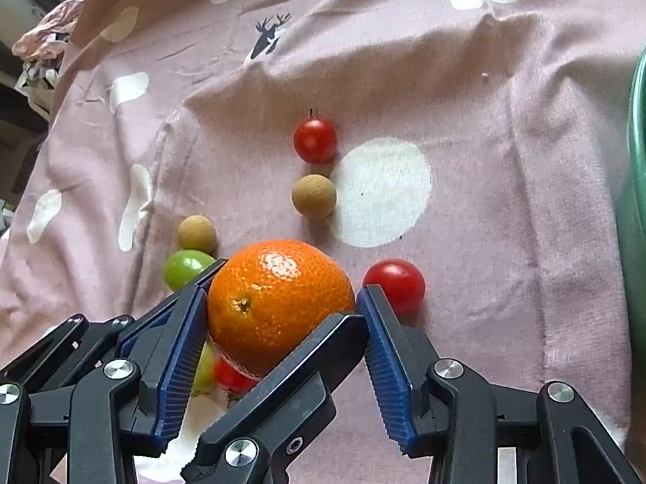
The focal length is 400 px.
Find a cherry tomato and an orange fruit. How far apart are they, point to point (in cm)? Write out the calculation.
Cherry tomato: pixel (398, 279), depth ≈ 17.2 cm
Orange fruit: pixel (274, 290), depth ≈ 10.3 cm
Offset across the image ≈ 5.7 cm
Depth offset = 17.2 − 10.3 = 6.9 cm
Distance = √(offset across the image² + depth offset²) = √(5.7² + 6.9²) = 8.9 cm
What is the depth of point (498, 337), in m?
0.148
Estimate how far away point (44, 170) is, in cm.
45.0
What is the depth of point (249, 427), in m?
0.074
